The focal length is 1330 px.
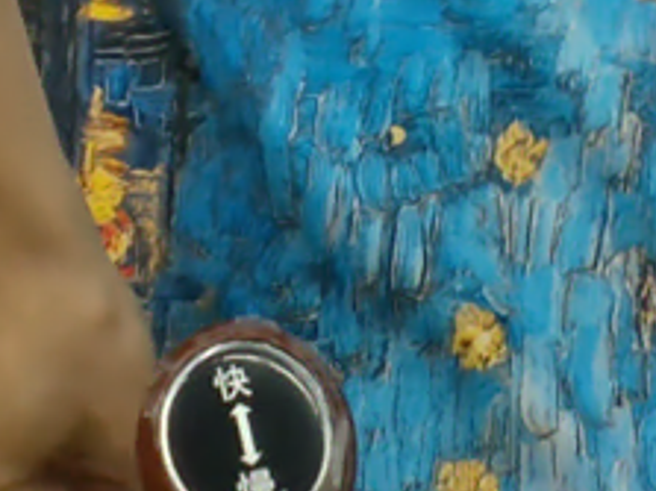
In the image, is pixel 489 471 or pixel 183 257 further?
pixel 183 257

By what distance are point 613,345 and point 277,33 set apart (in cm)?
18.6

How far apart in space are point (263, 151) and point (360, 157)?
0.126 ft

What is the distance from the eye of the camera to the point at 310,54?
0.544m

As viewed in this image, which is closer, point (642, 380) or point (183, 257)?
point (642, 380)

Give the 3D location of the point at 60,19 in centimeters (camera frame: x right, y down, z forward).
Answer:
(-11.3, -9.5, 56.2)

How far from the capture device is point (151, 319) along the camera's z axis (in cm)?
51.8

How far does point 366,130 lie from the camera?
0.531 meters

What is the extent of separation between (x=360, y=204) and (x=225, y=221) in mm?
55

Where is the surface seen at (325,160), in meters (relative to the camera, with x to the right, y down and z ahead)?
(-0.001, -0.034, 0.525)

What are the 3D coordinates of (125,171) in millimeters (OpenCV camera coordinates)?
(-82, -30, 538)

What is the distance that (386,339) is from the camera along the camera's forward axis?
504mm

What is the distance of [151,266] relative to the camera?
0.524 m

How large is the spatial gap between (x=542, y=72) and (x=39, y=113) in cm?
21.4

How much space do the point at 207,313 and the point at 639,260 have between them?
0.167 m

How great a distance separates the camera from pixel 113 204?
0.534 metres

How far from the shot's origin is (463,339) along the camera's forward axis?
19.47 inches

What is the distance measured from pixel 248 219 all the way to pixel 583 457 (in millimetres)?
158

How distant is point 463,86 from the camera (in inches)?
20.95

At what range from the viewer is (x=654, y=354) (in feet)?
1.613
